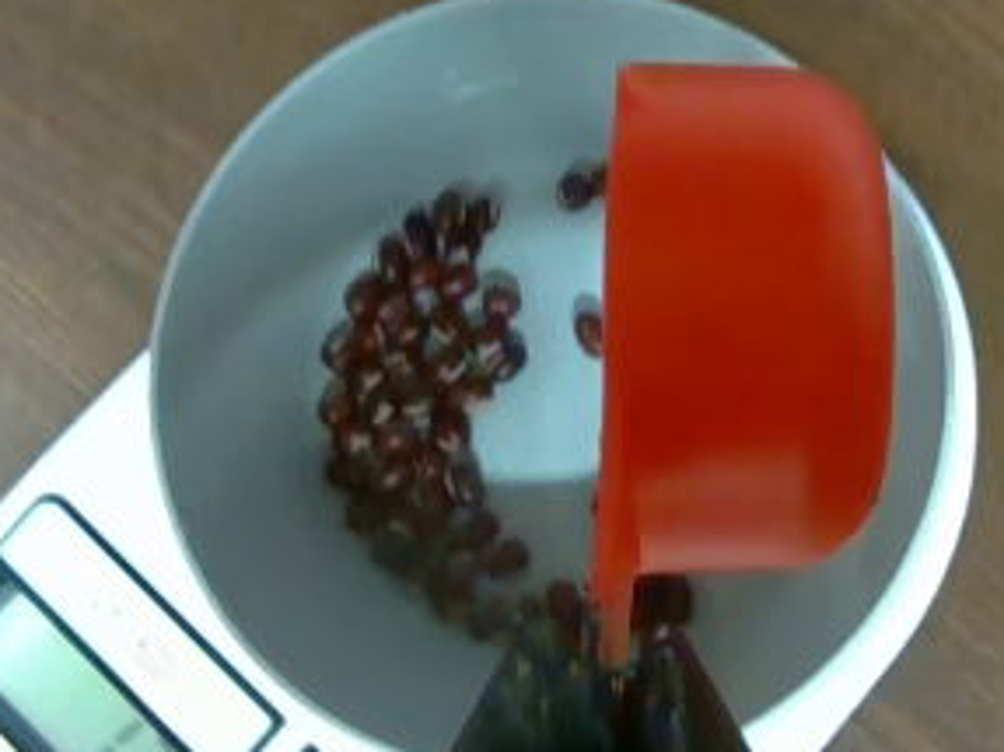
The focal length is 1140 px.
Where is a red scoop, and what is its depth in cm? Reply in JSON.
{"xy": [750, 232], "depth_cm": 10.0}
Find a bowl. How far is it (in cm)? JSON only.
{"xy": [463, 96], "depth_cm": 19.7}
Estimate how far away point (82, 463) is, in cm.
22.8
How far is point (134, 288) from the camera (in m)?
0.260
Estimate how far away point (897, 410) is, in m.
0.178
